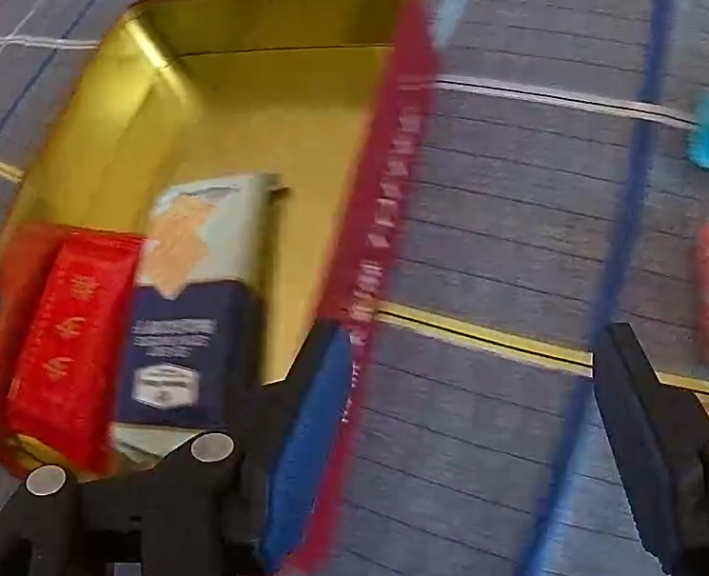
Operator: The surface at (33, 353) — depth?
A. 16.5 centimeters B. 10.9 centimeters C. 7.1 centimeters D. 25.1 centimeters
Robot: D
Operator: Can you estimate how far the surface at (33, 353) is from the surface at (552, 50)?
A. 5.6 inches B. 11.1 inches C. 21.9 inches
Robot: B
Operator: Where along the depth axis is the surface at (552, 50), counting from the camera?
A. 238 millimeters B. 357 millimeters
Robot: A
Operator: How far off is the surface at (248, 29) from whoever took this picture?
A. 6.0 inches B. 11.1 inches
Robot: B
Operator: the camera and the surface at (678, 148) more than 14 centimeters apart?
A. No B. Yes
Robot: B
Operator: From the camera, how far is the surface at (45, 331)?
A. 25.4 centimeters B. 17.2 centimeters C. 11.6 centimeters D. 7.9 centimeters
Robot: A
